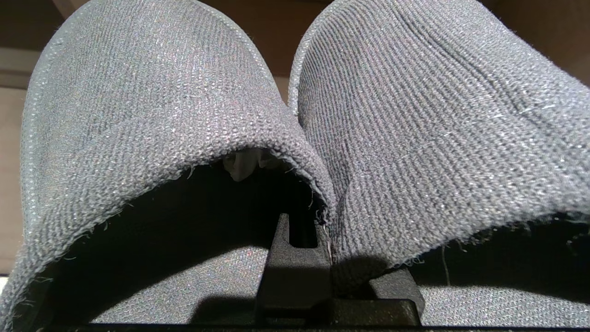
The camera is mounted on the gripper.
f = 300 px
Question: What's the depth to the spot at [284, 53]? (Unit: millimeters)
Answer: 894 mm

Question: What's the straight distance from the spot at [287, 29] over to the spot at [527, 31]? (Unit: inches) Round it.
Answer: 29 in

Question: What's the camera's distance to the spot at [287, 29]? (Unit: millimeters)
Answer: 912 mm

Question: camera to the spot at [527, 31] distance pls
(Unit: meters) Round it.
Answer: 0.89 m

